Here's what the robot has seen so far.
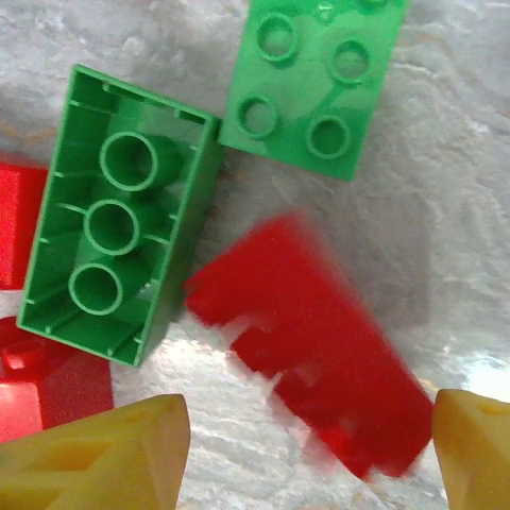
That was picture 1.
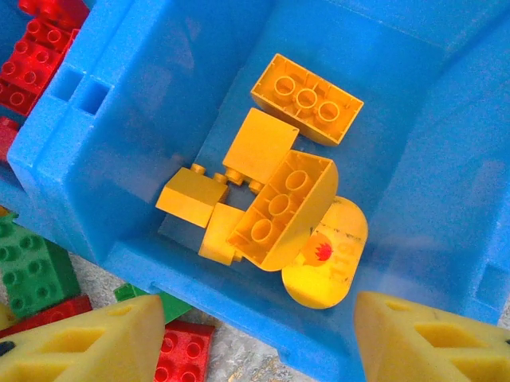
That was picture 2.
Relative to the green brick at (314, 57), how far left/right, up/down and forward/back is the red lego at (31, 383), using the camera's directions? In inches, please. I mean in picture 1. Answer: left 2.6 in, then down 2.8 in, then forward 0.2 in
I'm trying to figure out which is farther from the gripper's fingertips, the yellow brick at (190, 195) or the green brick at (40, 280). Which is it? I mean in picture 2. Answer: the green brick
